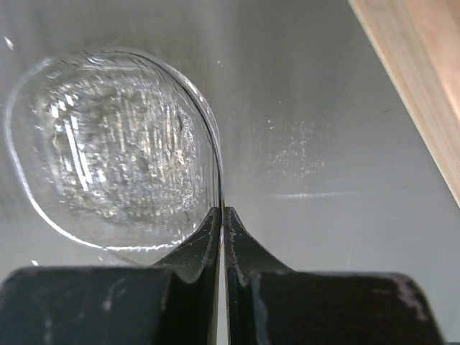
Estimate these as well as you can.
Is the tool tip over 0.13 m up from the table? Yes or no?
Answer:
no
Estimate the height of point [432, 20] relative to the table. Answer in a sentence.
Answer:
Measured up from the table, point [432, 20] is at 0.052 m.
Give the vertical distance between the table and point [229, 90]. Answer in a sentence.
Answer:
Measured up from the table, point [229, 90] is at 0.000 m.
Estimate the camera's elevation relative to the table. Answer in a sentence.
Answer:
The lens's height over the table is 0.201 m.
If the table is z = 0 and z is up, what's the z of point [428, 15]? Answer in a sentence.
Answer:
Relative to the table, the height of point [428, 15] is 0.052 m.
